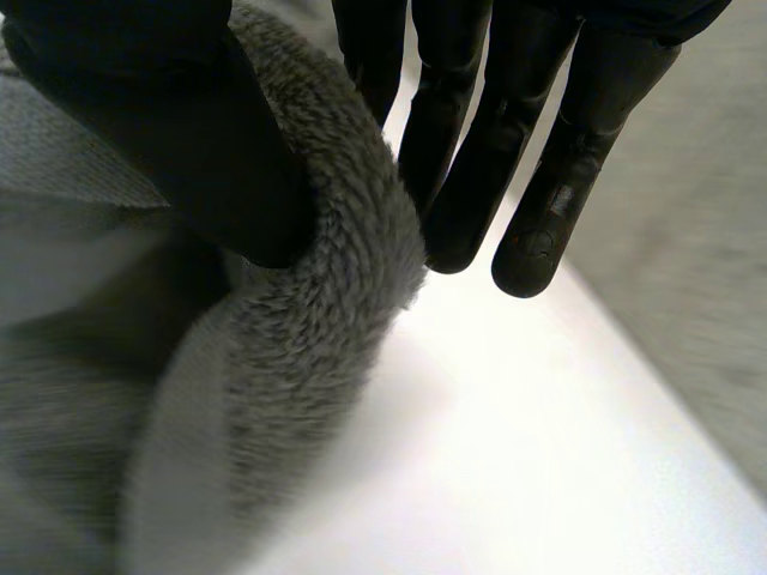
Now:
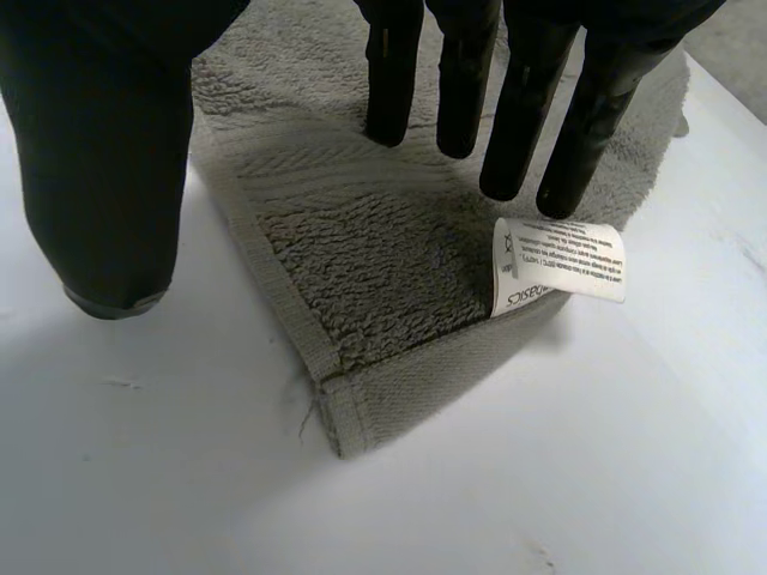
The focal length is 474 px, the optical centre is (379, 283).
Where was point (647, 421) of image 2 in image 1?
out of view
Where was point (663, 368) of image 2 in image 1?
out of view
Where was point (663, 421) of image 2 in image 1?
out of view
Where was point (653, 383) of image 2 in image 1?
out of view
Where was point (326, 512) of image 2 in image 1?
out of view
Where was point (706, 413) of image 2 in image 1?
out of view
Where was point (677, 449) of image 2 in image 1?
out of view
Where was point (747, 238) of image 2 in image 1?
out of view
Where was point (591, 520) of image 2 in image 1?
out of view
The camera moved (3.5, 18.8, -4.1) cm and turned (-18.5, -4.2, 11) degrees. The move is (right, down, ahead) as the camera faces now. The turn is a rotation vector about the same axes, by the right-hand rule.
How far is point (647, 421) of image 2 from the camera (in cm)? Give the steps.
Match in image 1: out of view, so can't triangulate
Depth by eye ≈ 16.4 cm
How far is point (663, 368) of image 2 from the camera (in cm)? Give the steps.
Match in image 1: out of view, so can't triangulate
Depth by eye ≈ 18.3 cm
